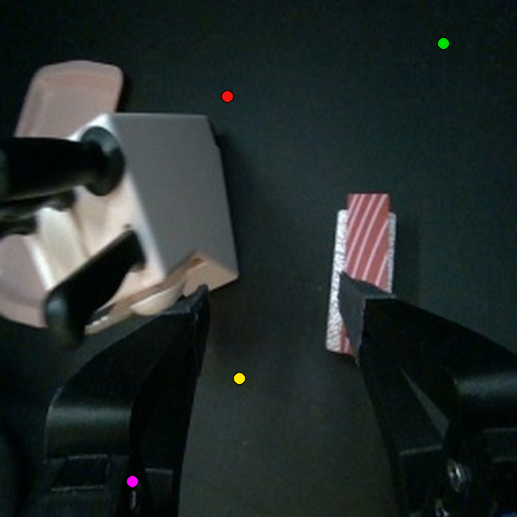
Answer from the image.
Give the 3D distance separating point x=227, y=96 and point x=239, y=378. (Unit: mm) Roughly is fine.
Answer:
178 millimetres.
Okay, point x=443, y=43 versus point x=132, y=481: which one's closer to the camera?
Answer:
Point x=132, y=481.
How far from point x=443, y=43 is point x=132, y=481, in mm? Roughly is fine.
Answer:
261 millimetres.
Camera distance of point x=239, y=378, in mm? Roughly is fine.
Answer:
229 millimetres.
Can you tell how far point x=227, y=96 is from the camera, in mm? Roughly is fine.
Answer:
276 millimetres.
